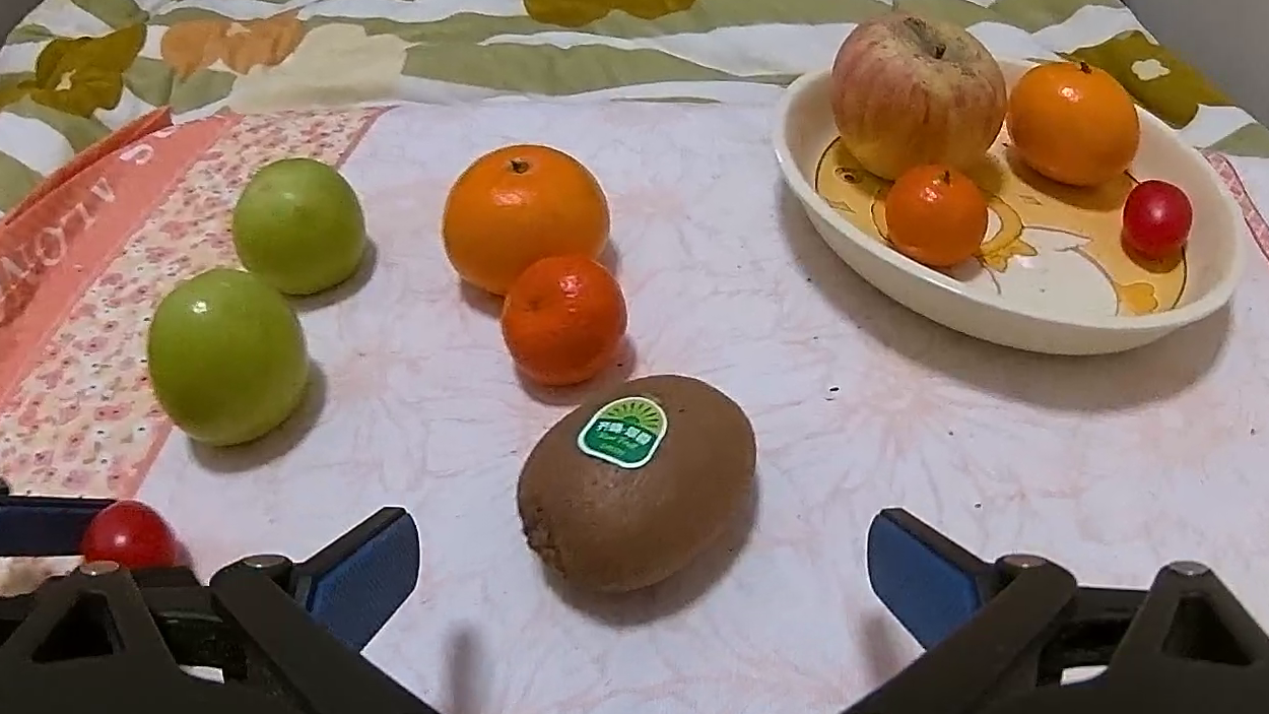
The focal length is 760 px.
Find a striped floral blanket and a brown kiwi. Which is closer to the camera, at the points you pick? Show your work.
Striped floral blanket: at (465, 8), depth ≈ 93.6 cm
Brown kiwi: at (640, 482), depth ≈ 16.6 cm
Compare the depths: 16.6 < 93.6
Closer: brown kiwi
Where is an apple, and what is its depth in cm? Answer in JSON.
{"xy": [919, 96], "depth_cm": 25.1}
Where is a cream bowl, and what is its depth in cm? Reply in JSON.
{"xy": [1013, 313], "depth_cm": 20.0}
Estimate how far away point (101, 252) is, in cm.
31.7
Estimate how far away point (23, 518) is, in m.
0.157
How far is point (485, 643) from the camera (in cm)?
17.6
